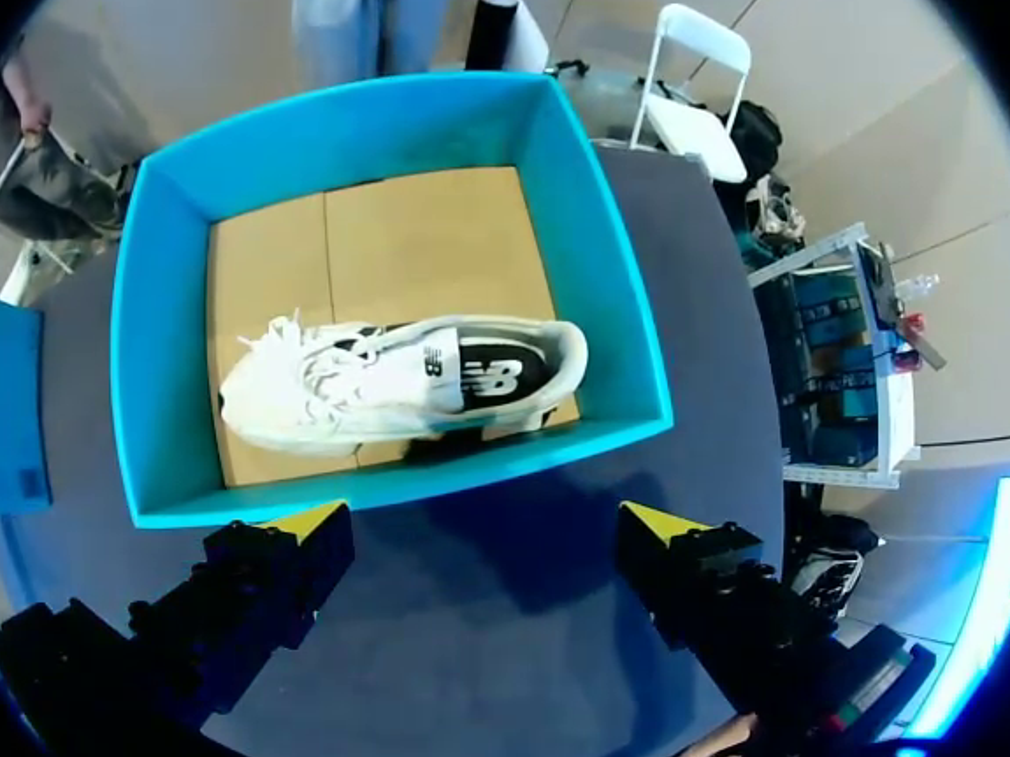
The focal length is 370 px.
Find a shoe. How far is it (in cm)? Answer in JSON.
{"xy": [322, 390], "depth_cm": 23.3}
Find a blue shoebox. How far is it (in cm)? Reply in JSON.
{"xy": [345, 136], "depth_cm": 26.2}
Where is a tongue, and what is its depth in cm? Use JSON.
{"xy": [415, 373], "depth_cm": 22.7}
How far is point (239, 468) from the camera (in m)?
0.287
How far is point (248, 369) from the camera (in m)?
0.239
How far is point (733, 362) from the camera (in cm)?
39.5
